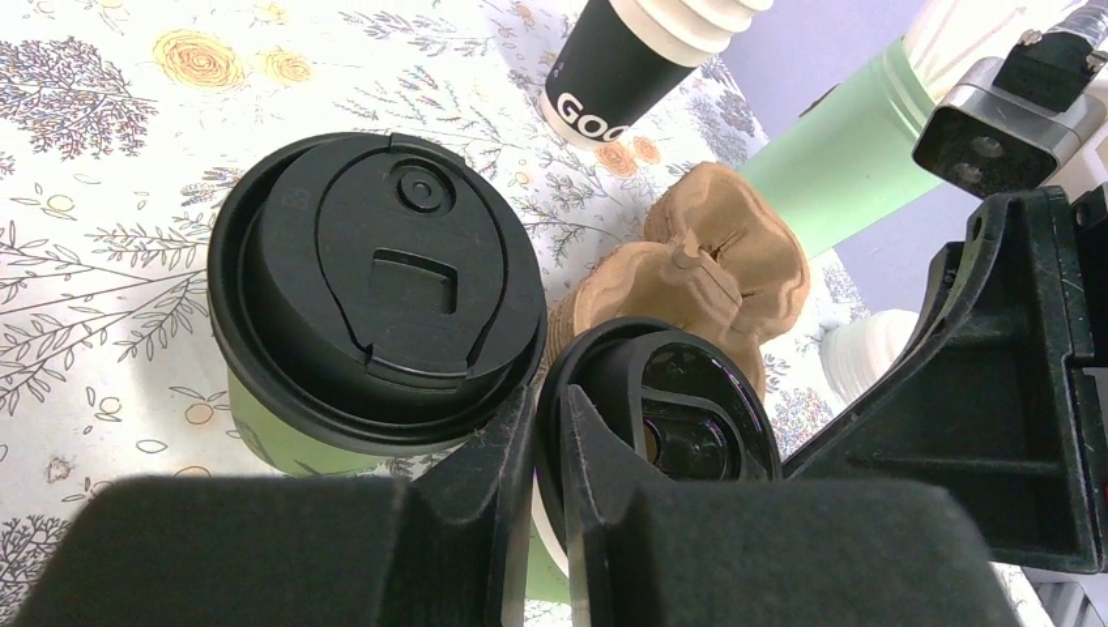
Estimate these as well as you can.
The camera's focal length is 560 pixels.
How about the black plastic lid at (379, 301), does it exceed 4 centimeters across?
Yes.

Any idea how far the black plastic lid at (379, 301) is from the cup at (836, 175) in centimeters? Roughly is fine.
39 centimeters.

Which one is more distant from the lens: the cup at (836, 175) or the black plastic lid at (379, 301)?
The cup.

